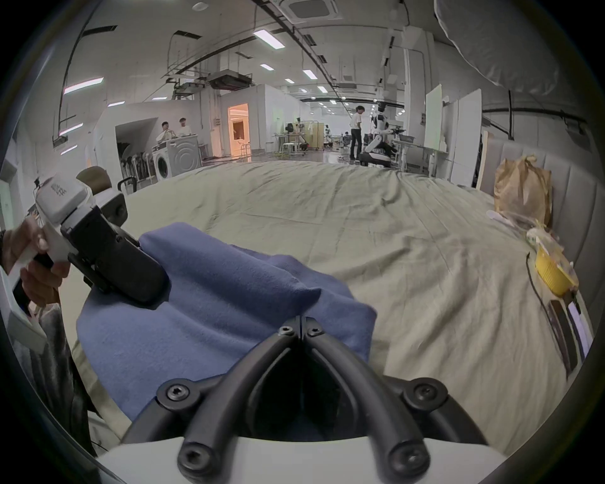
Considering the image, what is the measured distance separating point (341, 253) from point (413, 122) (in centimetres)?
589.6

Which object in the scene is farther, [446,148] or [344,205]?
[446,148]

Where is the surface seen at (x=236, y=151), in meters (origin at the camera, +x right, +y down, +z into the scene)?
(-2.683, -3.714, 6.376)

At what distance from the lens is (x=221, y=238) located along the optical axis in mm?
258

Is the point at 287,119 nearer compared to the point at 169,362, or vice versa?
the point at 169,362

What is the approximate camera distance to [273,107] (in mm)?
5613

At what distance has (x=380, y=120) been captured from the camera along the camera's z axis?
114.15 inches

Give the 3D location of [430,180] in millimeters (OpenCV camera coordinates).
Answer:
(627, -302, 700)

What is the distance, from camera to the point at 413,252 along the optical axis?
0.228 m

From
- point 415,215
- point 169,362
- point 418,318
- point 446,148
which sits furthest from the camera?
point 446,148

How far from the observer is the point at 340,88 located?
5152 mm

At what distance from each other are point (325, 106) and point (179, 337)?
25.332ft

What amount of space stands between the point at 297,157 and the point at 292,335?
5.555m

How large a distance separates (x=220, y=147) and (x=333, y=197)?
784.2 cm

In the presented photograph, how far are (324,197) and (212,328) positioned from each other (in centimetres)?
35.6

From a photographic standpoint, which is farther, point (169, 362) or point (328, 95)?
point (328, 95)

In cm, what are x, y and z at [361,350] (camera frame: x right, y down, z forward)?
(4.2, 7.7, 10.7)

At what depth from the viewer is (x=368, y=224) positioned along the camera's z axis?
29.6 centimetres

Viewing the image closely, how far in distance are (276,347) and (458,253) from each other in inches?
12.31

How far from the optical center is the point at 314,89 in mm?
5365

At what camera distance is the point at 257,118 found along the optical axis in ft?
18.384

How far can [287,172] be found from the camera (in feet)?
2.153

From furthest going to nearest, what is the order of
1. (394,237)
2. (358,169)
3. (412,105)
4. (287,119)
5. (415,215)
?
(287,119) → (412,105) → (358,169) → (415,215) → (394,237)
